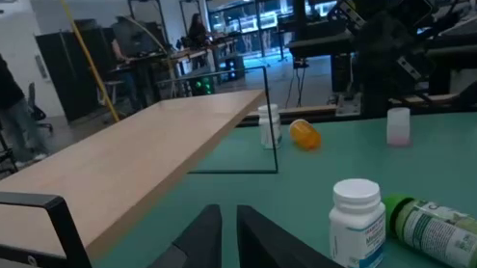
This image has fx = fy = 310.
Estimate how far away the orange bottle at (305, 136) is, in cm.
62.9
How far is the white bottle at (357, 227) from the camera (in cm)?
28.1
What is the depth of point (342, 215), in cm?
28.6
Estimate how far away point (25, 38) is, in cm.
419.1
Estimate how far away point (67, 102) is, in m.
4.351
